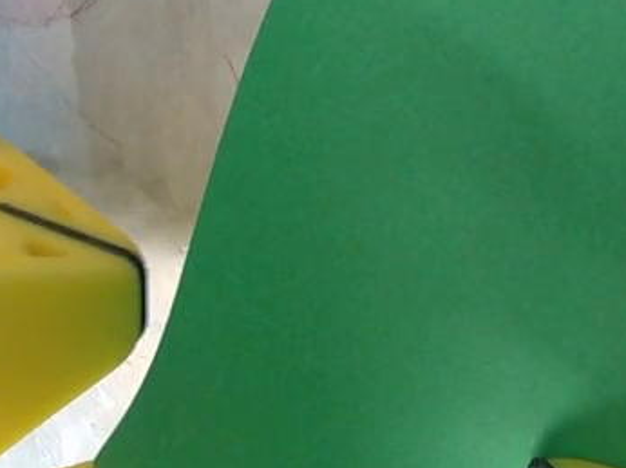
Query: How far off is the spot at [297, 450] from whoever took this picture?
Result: 0.098 metres
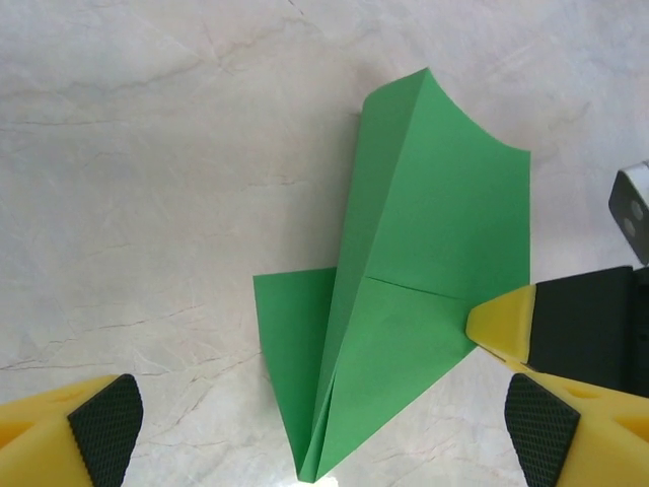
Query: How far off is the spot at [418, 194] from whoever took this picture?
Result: 0.211 metres
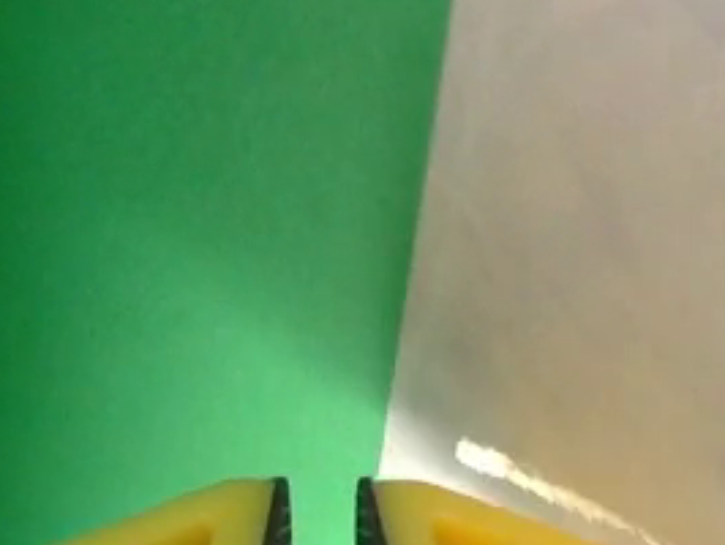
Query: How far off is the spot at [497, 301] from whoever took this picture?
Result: 0.087 metres
